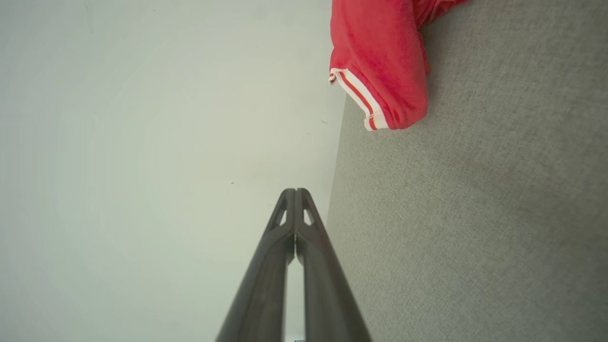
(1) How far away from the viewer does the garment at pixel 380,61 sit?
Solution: About 161 millimeters
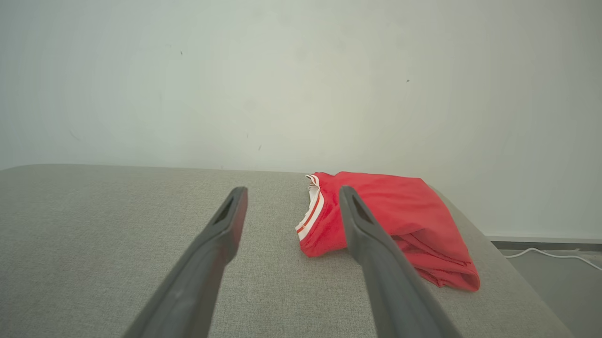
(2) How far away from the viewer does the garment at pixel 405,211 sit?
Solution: About 297 millimeters
